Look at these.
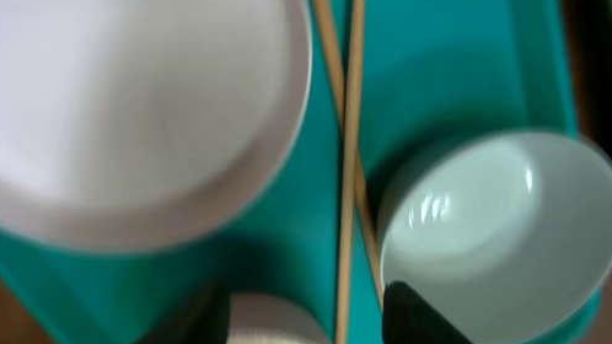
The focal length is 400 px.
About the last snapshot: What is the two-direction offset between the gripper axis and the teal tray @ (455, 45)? right by 2.9 inches; up by 1.4 inches
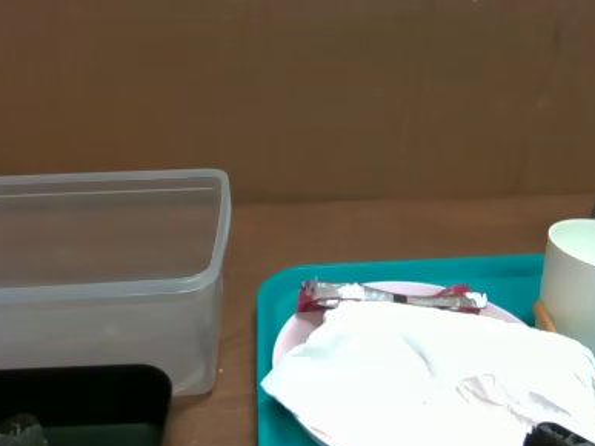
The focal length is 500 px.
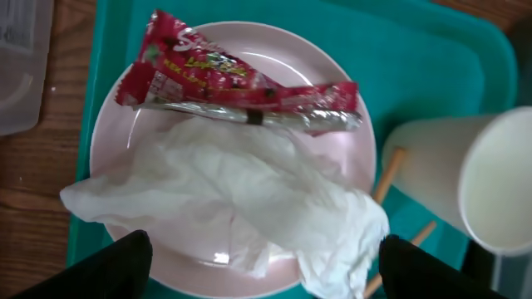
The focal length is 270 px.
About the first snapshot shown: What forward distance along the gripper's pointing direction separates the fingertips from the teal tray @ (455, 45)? 5.1 inches
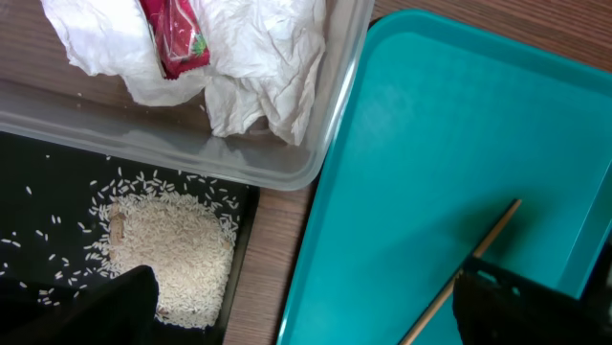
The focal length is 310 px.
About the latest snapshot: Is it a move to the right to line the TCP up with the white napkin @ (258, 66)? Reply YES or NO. NO
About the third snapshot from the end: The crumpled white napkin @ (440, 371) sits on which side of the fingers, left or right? right
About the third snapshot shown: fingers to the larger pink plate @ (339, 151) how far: 5.1 inches
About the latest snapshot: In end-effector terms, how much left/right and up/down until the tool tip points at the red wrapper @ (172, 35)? left by 3.6 inches; up by 2.5 inches
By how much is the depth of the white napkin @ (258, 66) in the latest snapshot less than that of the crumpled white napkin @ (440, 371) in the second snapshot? 2.7 inches
